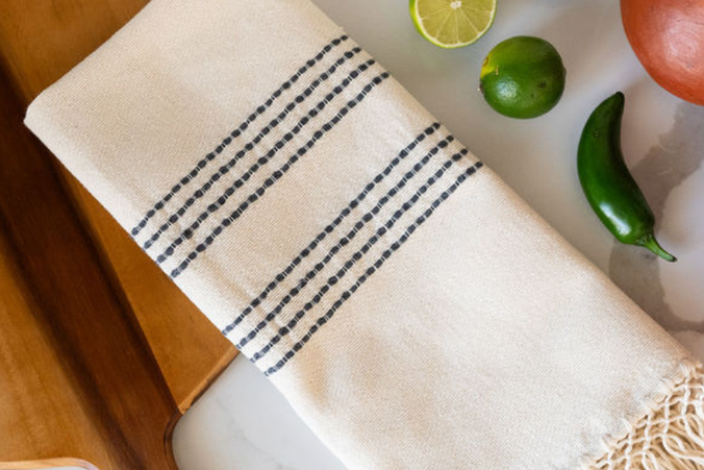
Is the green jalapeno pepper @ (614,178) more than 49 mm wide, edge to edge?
No.

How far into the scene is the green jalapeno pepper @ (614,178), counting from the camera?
728 mm.

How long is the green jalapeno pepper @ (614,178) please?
90 mm.

